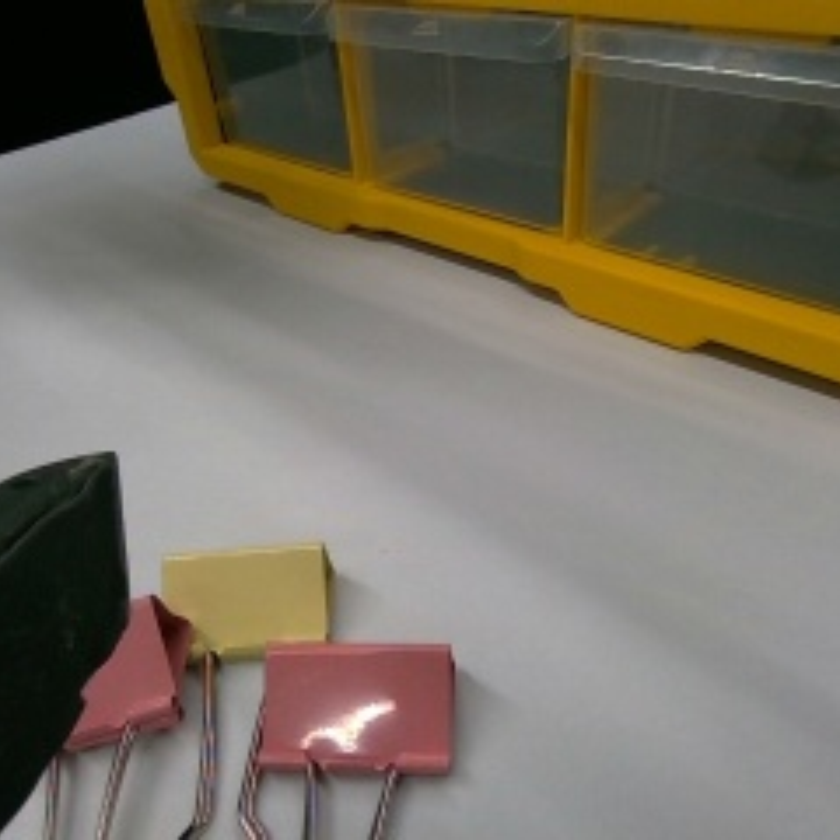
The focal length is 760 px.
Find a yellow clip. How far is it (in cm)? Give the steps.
Pixel: (253, 593)
Edges: (174, 608), (327, 596)
Span in pixels = √((327 − 174)² + (608 − 596)²) = 153 px
Physical span ≈ 3.8 cm
Distance = focal length × physical span / span in pixels = 760 × 3.8 / 153 = 18.9 cm
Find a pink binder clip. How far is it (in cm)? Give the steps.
Pixel: (362, 698)
Edges: (257, 742), (449, 742)
Span in pixels = 449 − 257 = 192 px
Physical span ≈ 4.2 cm
Distance = focal length × physical span / span in pixels = 760 × 4.2 / 192 = 16.6 cm
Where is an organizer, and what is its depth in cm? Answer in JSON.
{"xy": [747, 166], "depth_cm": 24.6}
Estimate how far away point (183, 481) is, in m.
0.245
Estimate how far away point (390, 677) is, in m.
0.167
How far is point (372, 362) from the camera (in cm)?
29.1
